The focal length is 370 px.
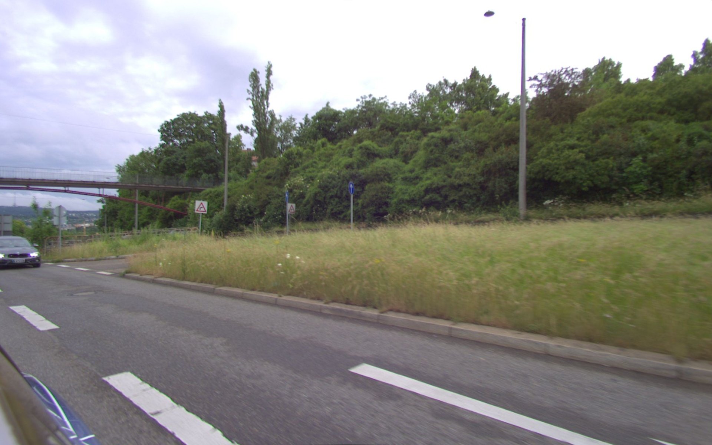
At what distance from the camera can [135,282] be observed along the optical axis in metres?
11.5

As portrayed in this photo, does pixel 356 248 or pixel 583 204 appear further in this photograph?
pixel 583 204

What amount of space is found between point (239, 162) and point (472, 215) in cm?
5374

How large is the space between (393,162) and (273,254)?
84.0 feet

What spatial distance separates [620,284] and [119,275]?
1497 centimetres

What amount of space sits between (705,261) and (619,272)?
112cm

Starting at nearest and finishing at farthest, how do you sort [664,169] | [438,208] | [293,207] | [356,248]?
[356,248] → [664,169] → [438,208] → [293,207]

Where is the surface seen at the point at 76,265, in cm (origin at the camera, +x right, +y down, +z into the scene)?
(-1413, 222, 1906)

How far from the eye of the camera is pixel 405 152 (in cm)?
3358

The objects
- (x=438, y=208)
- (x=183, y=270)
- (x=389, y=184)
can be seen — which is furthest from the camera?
(x=389, y=184)

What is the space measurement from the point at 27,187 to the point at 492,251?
50.7 m

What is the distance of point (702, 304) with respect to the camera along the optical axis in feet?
13.7

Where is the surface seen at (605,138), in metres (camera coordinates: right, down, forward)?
(12.88, -4.05, 18.68)

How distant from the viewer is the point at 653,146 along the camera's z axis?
1839cm

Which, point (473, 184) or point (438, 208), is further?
point (438, 208)

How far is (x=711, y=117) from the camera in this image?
18.8 metres

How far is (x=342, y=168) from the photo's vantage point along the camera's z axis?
3384cm

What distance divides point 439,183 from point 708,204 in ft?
44.3

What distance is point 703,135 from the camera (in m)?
17.3

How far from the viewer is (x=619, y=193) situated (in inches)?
730

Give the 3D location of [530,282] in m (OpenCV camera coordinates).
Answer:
(2.79, 0.92, 5.76)

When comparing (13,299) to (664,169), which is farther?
(664,169)

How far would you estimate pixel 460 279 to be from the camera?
6152mm
